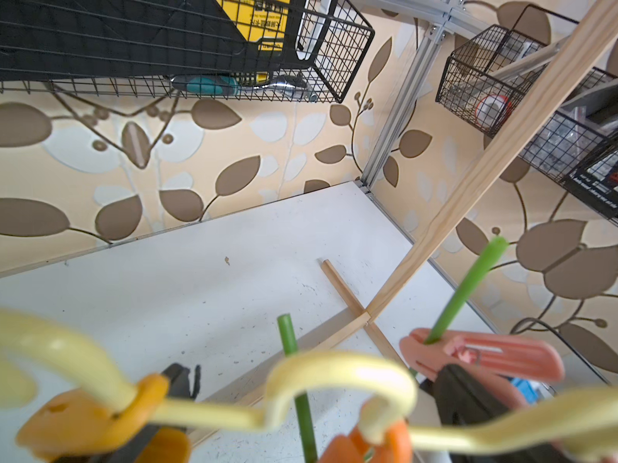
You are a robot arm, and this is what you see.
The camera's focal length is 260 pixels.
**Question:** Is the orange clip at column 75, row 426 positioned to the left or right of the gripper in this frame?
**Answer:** left

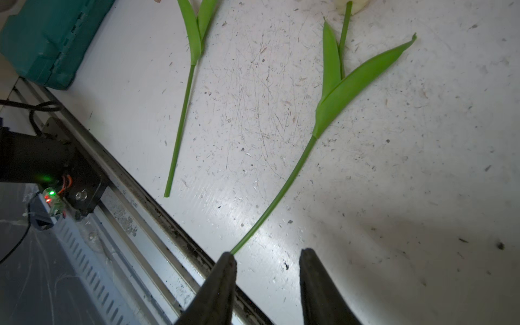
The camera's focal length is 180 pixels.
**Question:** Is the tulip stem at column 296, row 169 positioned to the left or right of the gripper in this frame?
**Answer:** right

